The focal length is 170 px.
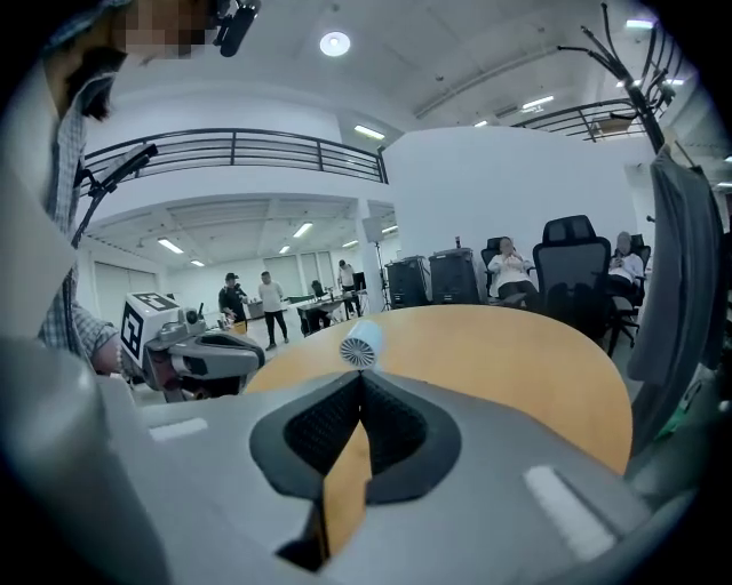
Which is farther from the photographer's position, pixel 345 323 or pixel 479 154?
pixel 479 154

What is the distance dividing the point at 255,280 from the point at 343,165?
4141mm

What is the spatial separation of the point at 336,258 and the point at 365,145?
10.949 feet

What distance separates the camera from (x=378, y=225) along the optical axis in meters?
2.317

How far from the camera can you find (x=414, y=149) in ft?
8.099

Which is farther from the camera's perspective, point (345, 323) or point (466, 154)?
point (466, 154)

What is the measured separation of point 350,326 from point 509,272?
1959 mm

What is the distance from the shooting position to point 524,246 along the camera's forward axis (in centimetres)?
168.8

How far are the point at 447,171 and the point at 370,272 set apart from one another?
2.025m

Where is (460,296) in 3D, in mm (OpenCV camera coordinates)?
(1166, 74, 1980)

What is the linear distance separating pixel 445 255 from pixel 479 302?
825 millimetres

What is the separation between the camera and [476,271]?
218.6 cm

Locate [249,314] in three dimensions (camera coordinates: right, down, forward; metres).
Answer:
(-3.603, 0.752, 4.717)

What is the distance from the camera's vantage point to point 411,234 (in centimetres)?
299.1

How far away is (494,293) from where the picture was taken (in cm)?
174.2

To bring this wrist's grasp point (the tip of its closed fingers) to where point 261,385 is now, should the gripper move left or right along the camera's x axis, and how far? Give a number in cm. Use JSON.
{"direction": "left", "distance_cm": 27.4}

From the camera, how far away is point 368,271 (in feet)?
9.145

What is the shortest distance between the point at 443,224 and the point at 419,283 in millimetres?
1042

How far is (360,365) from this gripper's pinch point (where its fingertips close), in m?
0.116

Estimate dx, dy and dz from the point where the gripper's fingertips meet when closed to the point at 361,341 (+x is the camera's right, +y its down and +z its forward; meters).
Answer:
(0.002, 0.009, 0.098)

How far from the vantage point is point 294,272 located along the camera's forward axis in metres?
5.170

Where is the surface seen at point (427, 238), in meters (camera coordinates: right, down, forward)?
(1.029, -0.887, 2.754)

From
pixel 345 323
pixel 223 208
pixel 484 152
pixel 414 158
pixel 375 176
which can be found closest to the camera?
pixel 345 323

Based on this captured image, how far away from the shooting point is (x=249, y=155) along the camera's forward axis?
5.657 ft

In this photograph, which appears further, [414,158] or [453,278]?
[414,158]

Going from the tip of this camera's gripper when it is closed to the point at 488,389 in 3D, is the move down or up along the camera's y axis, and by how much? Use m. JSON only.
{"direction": "down", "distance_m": 0.125}

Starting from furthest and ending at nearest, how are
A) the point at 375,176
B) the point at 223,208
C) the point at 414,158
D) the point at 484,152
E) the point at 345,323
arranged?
the point at 375,176, the point at 414,158, the point at 223,208, the point at 484,152, the point at 345,323
